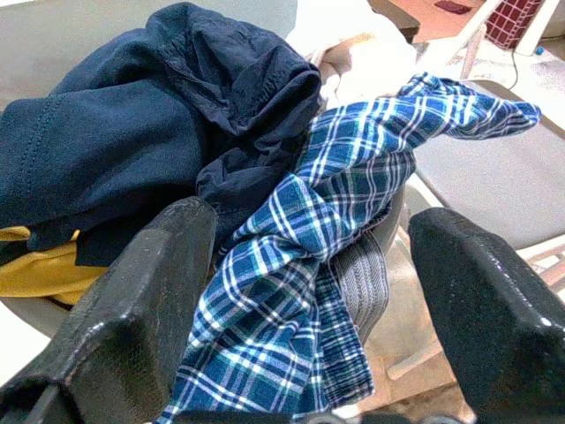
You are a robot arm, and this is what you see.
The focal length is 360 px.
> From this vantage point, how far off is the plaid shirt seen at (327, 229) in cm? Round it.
18 cm.
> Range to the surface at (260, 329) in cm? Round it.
18 cm.
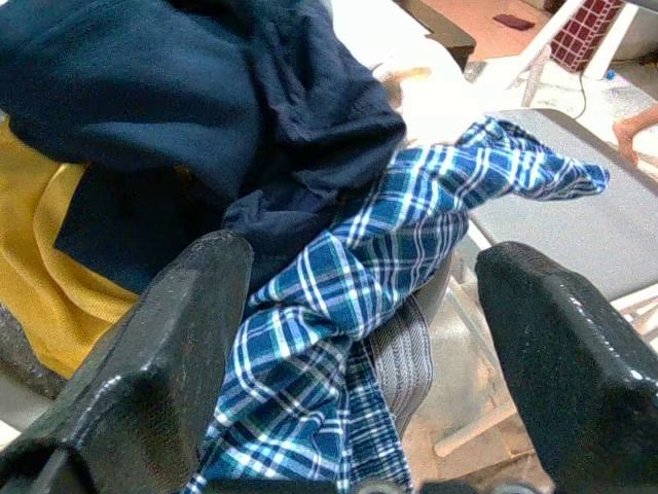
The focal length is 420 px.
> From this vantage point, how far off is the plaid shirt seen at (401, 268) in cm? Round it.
19 cm.
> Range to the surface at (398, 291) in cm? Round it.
19 cm.
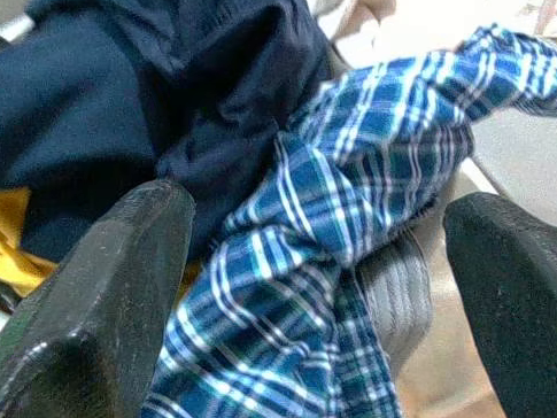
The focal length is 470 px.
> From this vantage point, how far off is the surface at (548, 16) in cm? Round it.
73 cm.
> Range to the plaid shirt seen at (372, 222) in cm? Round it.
18 cm.
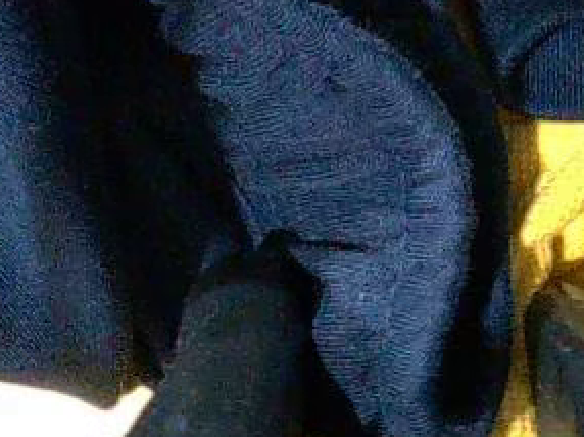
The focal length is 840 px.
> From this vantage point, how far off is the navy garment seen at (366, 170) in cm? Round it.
9 cm.
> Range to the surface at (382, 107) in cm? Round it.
9 cm.
